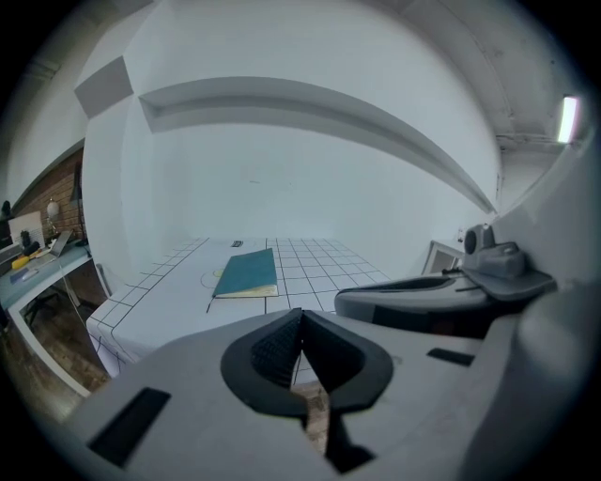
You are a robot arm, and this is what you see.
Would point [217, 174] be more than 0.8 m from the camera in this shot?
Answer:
No
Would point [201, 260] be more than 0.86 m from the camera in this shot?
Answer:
No
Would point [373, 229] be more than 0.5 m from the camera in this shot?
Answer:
Yes
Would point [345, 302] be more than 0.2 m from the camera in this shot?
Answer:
No
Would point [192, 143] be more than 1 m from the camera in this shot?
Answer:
No
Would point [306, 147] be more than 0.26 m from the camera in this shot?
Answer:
Yes
